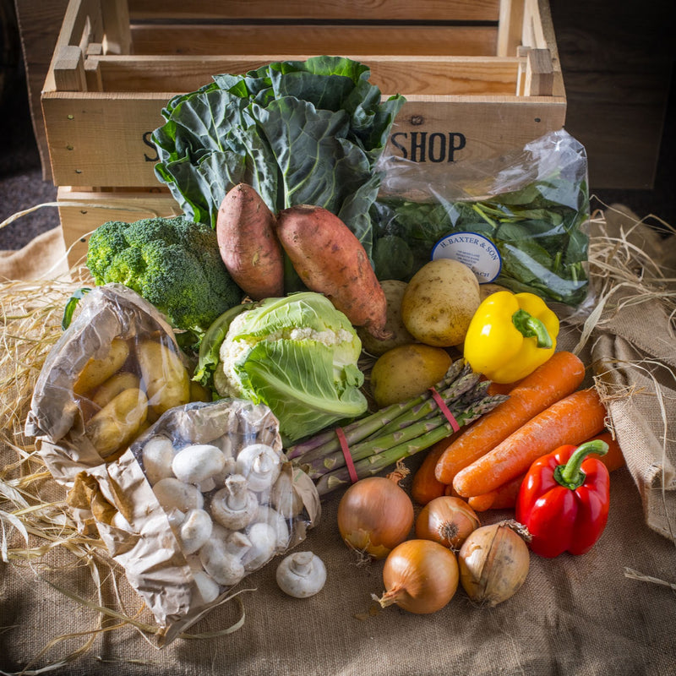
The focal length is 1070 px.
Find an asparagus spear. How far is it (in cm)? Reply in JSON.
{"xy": [401, 449], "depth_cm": 104.0}
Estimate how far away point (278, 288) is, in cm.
109.7
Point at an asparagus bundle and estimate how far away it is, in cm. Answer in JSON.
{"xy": [395, 430], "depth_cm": 105.4}
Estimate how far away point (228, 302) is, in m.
1.09
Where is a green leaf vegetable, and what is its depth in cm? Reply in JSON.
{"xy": [279, 139], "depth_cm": 107.9}
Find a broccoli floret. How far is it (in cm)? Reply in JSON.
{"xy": [166, 267], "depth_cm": 104.6}
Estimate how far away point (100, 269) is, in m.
1.07
